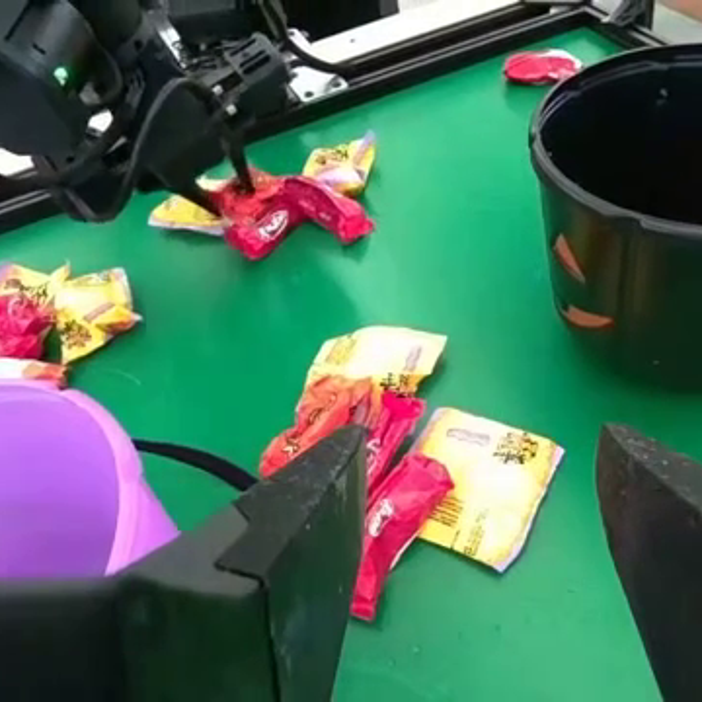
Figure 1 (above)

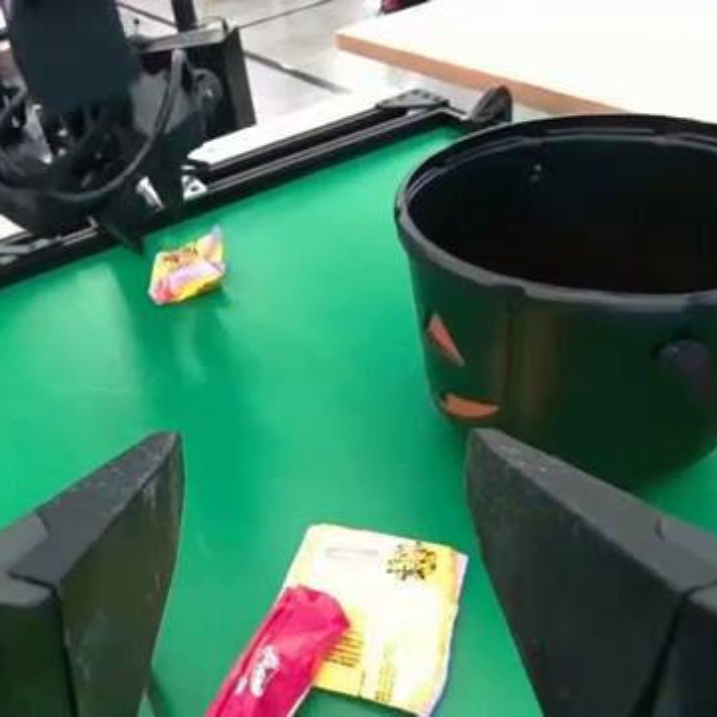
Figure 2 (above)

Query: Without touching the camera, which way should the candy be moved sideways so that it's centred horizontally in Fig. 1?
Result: left
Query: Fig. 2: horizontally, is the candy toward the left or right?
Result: left
